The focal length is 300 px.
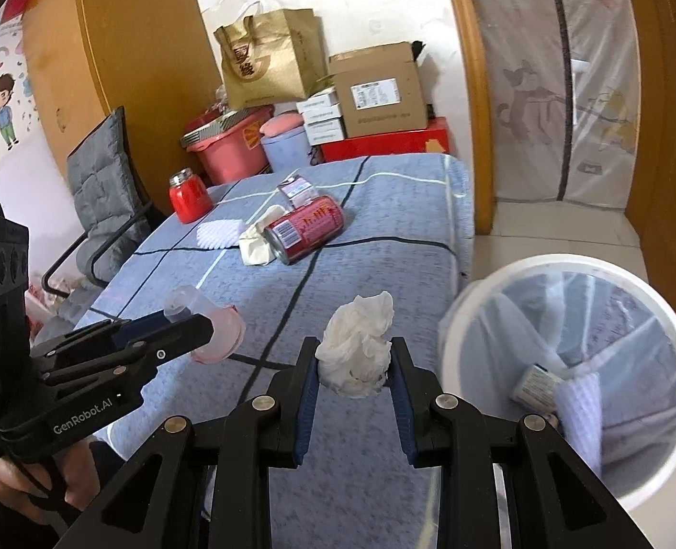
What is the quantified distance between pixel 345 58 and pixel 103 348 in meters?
0.846

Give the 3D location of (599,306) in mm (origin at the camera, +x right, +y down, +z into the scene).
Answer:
(275, 35, 218)

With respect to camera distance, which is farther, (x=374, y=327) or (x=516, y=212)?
(x=516, y=212)

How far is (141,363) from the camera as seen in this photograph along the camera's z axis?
11.3 cm

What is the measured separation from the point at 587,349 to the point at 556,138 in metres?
1.132

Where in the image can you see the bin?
(659, 315)

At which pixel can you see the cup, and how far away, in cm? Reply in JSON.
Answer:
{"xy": [226, 334], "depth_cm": 18.1}

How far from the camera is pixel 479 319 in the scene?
22.9 cm

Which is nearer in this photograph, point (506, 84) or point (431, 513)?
point (431, 513)

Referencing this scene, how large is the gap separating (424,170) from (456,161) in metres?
0.068

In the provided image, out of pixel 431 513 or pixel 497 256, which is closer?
pixel 431 513

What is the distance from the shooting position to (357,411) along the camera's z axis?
0.600ft

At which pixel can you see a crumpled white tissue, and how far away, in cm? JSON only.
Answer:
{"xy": [357, 353], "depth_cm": 10.5}

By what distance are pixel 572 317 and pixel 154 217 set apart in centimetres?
89.3

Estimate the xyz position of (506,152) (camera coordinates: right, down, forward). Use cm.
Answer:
(73.3, -53.6, 106.1)

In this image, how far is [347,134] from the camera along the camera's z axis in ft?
2.728

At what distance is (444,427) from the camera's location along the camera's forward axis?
0.224 feet

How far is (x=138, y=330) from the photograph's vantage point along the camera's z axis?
157 millimetres

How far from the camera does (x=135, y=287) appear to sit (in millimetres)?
418

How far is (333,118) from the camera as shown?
2.615 feet
